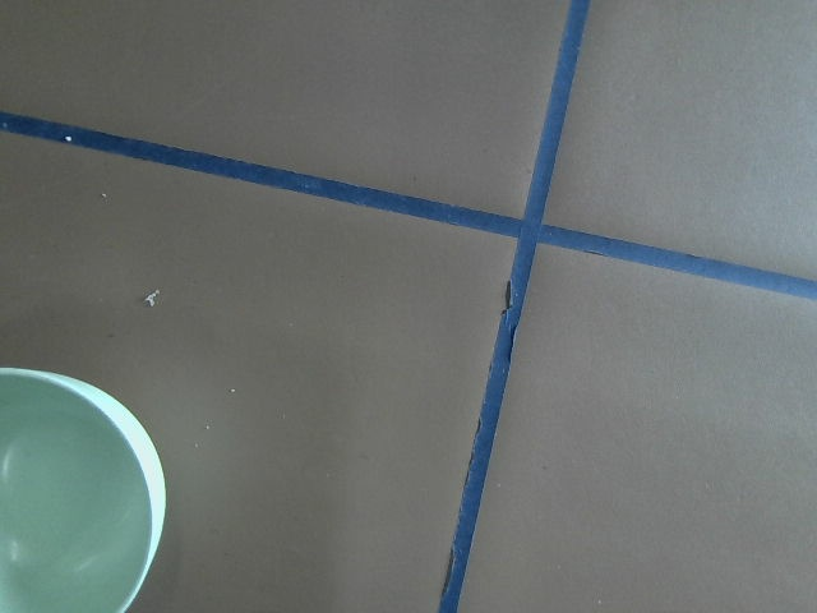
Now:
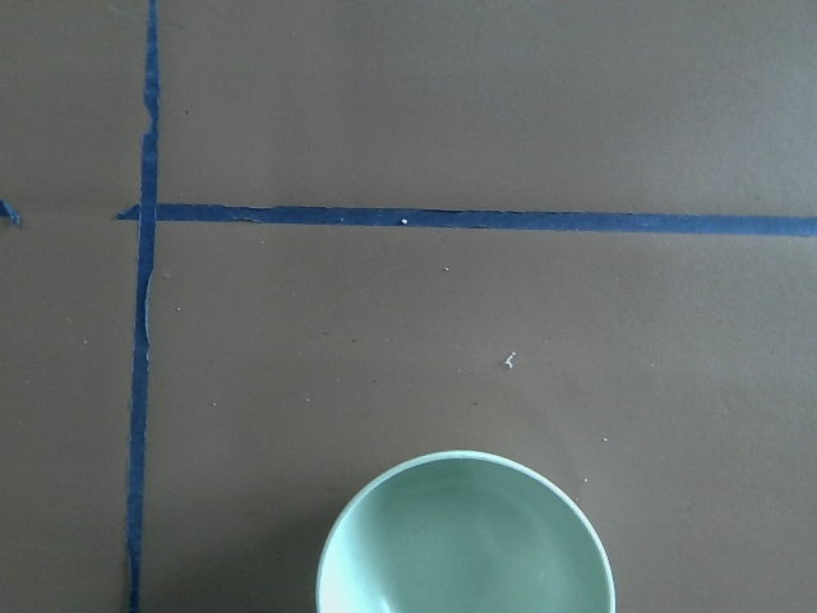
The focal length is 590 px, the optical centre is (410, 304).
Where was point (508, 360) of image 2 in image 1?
[150, 298]
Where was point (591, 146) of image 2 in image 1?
[266, 97]
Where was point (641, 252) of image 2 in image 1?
[297, 212]
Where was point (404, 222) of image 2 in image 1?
[67, 139]
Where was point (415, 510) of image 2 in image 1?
[24, 431]
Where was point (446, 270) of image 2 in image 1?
[103, 195]
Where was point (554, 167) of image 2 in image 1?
[226, 112]
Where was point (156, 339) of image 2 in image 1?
out of view
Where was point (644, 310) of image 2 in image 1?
[290, 270]
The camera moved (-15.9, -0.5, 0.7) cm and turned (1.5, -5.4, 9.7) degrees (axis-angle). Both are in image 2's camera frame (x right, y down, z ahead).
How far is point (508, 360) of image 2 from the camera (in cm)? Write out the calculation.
Same point in image 1: (150, 298)
Lens distortion: small
Corrected for the turn = (150, 298) rotated by (-1.5, 5.4, -9.7) degrees = (217, 351)
Disparity in x = 217 − 508 = -291 px
Pixels from centre = 217 − 410 = -193 px
Depth = (focal length × move right − pixels from centre × move ahead) / disparity = (590 × (-15.9) − (-193) × 0.7) / (-291) = (-9381 − (-135.1)) / (-291) = -9245.9 / (-291) = 31.8 cm
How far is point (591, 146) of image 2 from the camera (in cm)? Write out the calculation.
Same point in image 1: (266, 97)
Lens distortion: small
Corrected for the turn = (266, 97) rotated by (-1.5, 5.4, -9.7) degrees = (294, 140)
Disparity in x = 294 − 591 = -297 px
Pixels from centre = 294 − 410 = -116 px
Depth = (focal length × move right − pixels from centre × move ahead) / disparity = (590 × (-15.9) − (-116) × 0.7) / (-297) = (-9381 − (-81.2)) / (-297) = -9299.8 / (-297) = 31.3 cm
